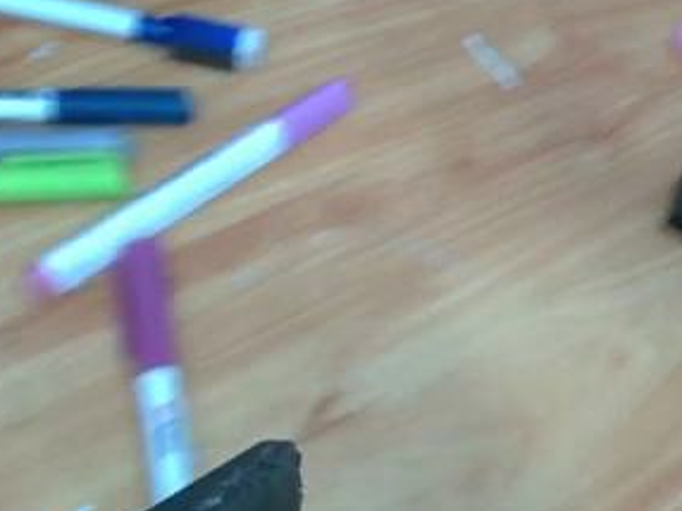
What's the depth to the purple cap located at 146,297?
29.1 centimetres
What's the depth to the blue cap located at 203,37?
33.1 centimetres
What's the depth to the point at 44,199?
30.3 centimetres
